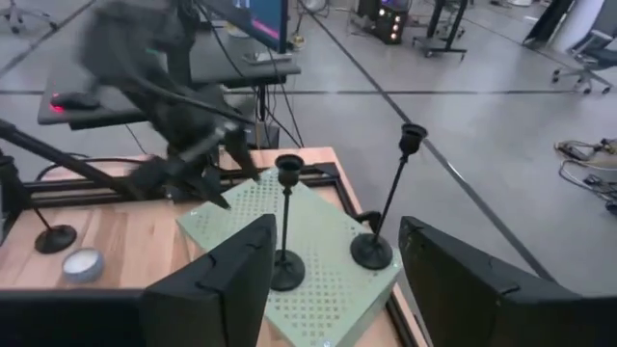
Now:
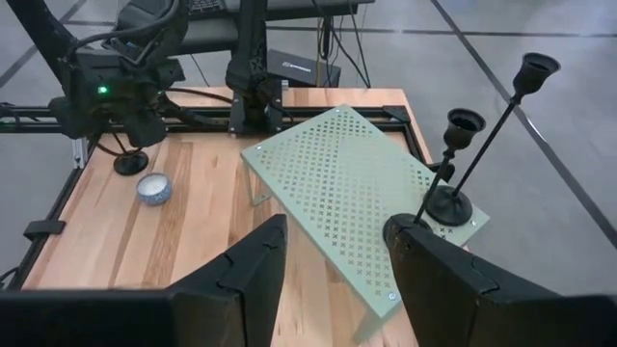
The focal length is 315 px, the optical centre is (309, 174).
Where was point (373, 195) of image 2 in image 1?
[305, 248]
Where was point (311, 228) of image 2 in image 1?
hidden
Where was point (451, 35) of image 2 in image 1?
[377, 94]
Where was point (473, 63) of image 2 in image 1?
[398, 118]
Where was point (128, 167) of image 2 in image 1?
[53, 244]
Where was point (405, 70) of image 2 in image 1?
[339, 127]
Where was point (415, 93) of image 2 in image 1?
[346, 147]
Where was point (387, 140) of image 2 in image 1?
[318, 195]
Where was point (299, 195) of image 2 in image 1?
hidden
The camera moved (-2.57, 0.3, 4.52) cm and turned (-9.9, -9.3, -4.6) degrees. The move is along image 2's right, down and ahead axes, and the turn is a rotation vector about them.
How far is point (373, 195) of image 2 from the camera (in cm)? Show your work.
In image 1: (305, 248)
Lens distortion: small
With the camera's turn undone = (305, 248) rotated by (9.9, 9.3, 4.6) degrees = (352, 194)
Disparity in x = 352 - 373 = -21 px
Pixels from centre = 352 - 309 = 43 px
Depth = (focal length × move right - pixels from centre × move ahead) / disparity = (315 × (-2.57) - 43 × 4.52) / (-21) = (-809.55 - 194.36) / (-21) = -1003.91 / (-21) = 47.8 cm
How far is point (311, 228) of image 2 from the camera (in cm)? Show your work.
In image 1: hidden, so can't triangulate
Estimated depth ≈ 42.8 cm
